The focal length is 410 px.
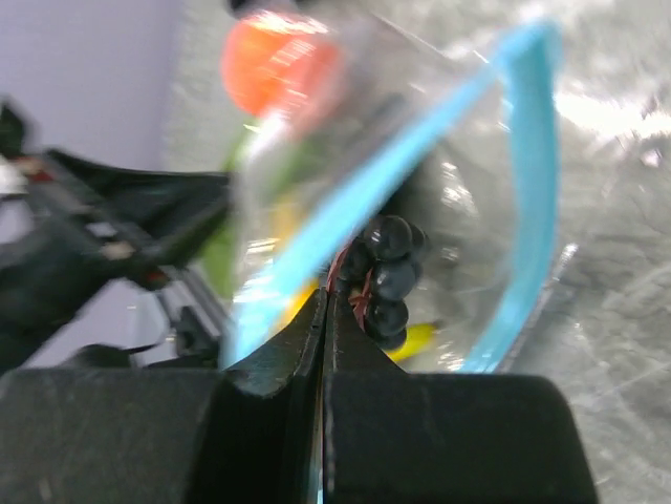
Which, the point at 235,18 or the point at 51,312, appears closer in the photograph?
the point at 51,312

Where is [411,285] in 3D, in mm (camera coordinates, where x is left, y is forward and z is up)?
(-28, 172, -15)

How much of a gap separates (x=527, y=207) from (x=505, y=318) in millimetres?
53

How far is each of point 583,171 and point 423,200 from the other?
0.084 metres

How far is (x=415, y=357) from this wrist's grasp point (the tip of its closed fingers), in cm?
11.4

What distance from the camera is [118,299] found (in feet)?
2.091

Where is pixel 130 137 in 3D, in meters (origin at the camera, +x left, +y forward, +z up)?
(0.281, 0.539, 0.148)

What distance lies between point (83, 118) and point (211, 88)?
0.189 meters

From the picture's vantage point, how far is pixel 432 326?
23.2cm

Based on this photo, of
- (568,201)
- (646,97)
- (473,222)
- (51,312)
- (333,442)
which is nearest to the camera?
(333,442)

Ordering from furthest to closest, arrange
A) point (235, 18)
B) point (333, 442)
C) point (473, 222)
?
point (235, 18), point (473, 222), point (333, 442)

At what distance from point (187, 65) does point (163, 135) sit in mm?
117

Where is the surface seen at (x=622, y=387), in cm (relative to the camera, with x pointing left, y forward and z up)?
(-11.3, 16.6, -5.6)

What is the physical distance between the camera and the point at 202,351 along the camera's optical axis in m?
0.440

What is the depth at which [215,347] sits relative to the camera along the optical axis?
432mm

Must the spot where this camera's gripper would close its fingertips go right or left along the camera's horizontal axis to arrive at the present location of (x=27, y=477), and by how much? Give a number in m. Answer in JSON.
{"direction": "left", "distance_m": 0.017}

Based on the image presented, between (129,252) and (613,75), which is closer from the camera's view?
(613,75)

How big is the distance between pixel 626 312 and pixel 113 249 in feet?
0.825

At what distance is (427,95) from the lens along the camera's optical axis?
23.0cm

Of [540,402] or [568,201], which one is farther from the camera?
[568,201]

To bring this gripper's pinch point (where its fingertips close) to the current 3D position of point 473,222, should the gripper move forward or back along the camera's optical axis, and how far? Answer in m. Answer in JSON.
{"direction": "forward", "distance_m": 0.064}

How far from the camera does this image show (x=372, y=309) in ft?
0.542

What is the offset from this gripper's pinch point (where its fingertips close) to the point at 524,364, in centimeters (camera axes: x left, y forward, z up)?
(-9.1, 4.6, -3.6)

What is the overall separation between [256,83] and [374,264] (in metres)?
0.136

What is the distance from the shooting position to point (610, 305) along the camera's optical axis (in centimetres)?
16.8

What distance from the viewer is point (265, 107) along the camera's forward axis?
0.239 metres

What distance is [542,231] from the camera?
0.607 feet
